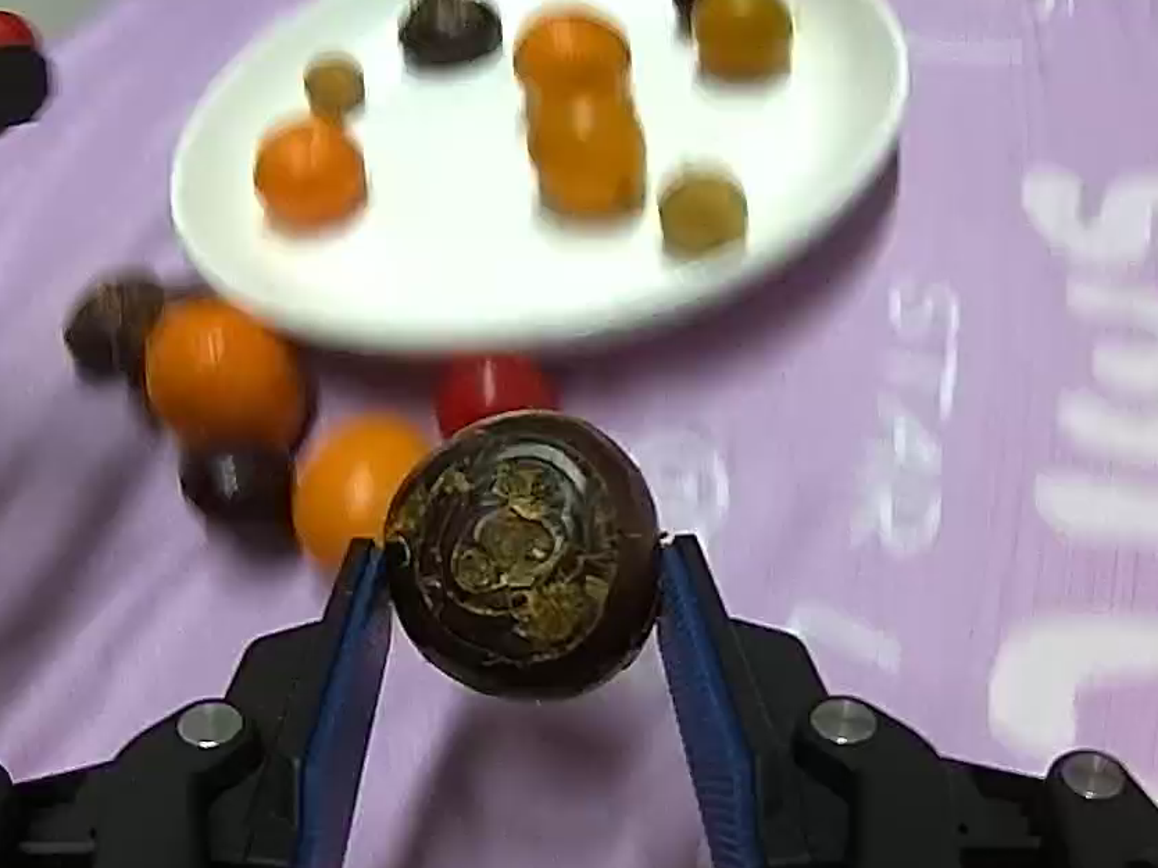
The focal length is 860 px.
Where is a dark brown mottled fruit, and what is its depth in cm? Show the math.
Pixel: (521, 553)
Endpoints: (522, 411), (522, 697)
Apparent size = 697 - 411 = 286 px
True size ≈ 3.9 cm
Depth = focal length × true size / apparent size = 860 × 3.9 / 286 = 11.7 cm
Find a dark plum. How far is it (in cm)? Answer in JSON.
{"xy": [236, 483], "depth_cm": 19.0}
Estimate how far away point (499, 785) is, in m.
0.157
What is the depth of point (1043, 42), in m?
0.289
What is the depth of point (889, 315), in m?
0.218
